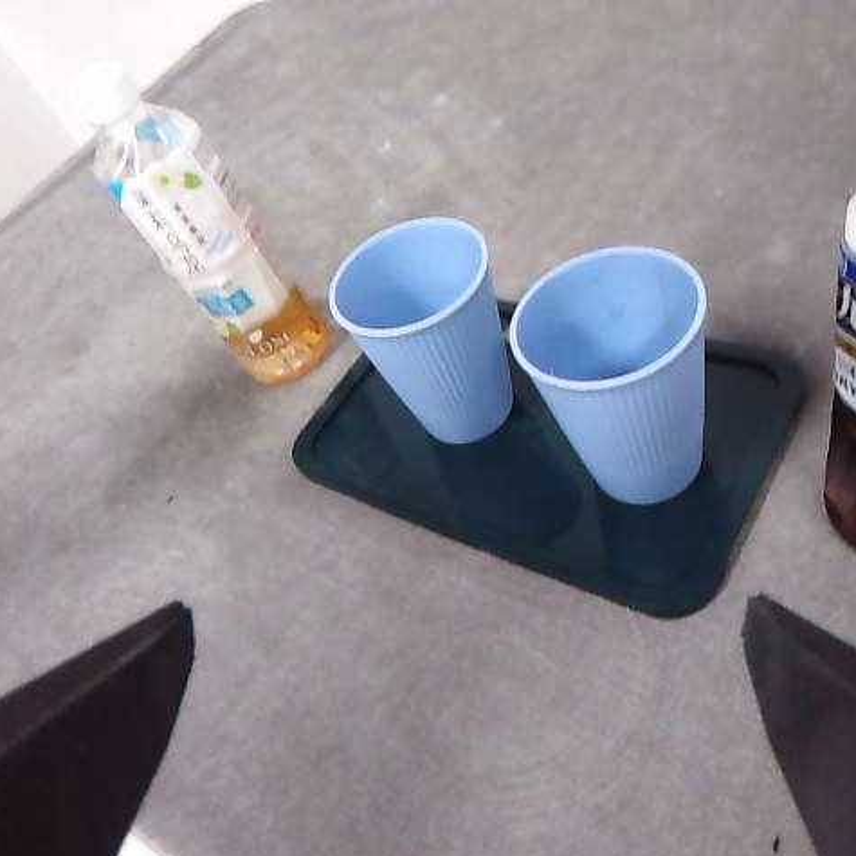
Prompt: Sliding the cup straight sideways out of the frame, which way is the shorter trip, left or right?
Response: Right

Prompt: Which vertical edge of the frame is not the closest one to the cup, left or right?
Response: Left

